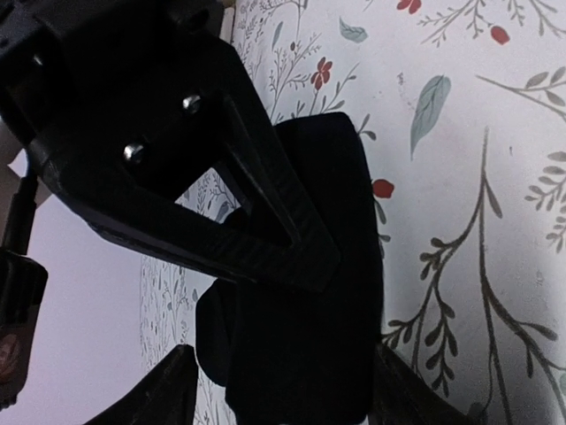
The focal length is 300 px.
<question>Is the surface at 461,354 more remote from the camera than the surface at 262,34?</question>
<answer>Nope.</answer>
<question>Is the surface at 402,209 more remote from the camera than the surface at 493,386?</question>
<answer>Yep.</answer>
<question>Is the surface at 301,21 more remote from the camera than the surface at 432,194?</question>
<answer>Yep.</answer>
